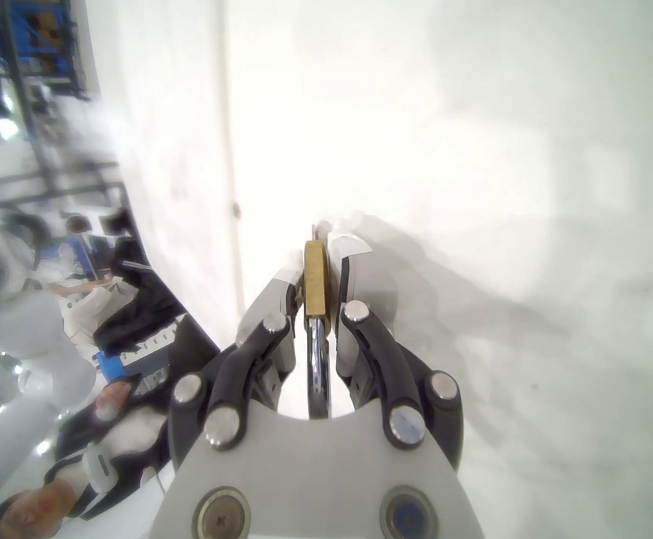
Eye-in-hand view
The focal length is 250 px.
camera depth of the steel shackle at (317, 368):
0.091 m.
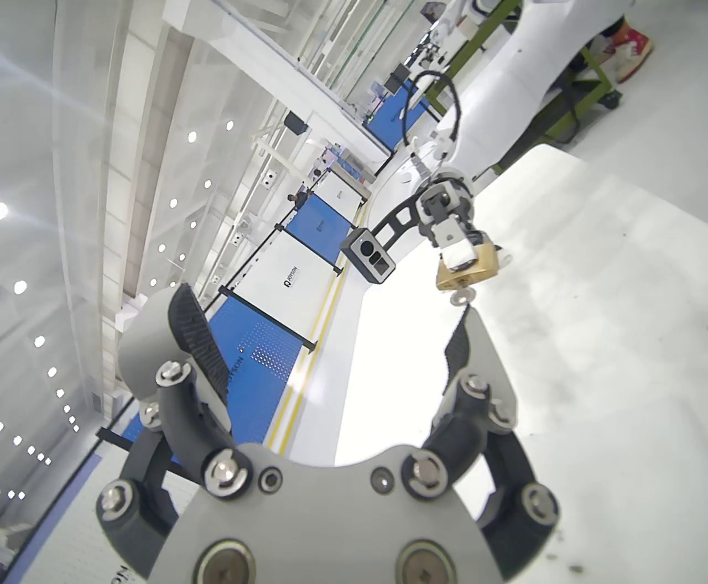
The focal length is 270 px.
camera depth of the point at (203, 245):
6.237 m.
